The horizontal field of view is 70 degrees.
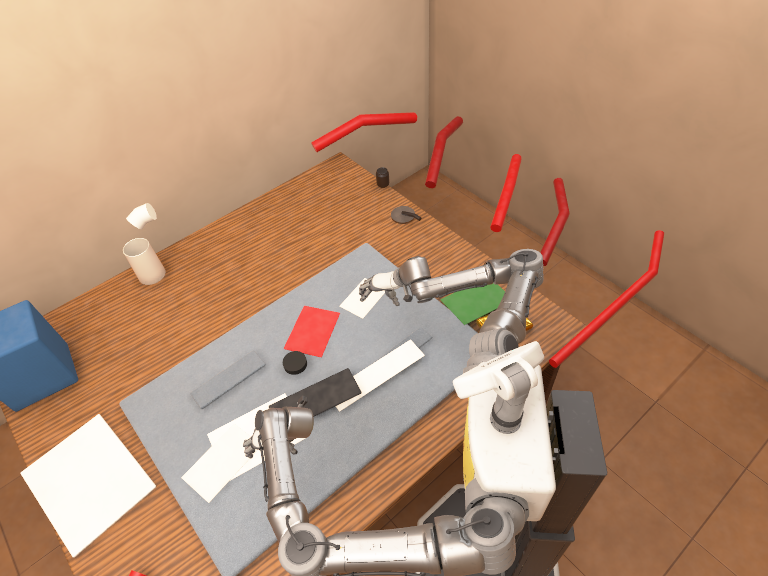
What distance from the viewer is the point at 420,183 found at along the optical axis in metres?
3.86

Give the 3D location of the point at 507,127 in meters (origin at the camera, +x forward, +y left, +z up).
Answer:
(3.168, -0.718, 0.933)

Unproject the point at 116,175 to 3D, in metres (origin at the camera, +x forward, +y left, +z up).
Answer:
(2.470, 1.213, 0.510)

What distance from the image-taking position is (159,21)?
222.1cm

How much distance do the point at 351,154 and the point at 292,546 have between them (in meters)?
2.66

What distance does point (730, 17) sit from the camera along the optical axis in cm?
199.7

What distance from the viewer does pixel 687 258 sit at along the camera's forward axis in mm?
2701

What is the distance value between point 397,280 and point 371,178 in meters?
1.18

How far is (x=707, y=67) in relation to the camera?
2151 millimetres

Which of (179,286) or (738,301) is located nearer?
(179,286)

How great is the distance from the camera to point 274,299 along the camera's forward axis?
2322 millimetres

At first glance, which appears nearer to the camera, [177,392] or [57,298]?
[177,392]

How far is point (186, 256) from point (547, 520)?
6.195 feet

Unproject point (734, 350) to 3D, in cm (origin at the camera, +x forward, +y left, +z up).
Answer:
(278.2, -179.0, -31.9)

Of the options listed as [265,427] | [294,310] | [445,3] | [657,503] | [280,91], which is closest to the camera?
[265,427]

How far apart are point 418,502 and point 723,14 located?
2.30 m

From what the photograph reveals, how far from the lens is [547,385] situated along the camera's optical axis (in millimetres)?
2399

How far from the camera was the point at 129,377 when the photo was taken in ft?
6.93

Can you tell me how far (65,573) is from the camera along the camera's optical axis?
7.700ft

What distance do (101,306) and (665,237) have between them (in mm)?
2681

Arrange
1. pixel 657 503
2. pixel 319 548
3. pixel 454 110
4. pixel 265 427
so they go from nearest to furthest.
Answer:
1. pixel 319 548
2. pixel 265 427
3. pixel 657 503
4. pixel 454 110

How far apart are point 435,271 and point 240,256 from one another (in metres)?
0.89

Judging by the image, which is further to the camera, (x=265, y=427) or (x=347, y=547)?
(x=265, y=427)
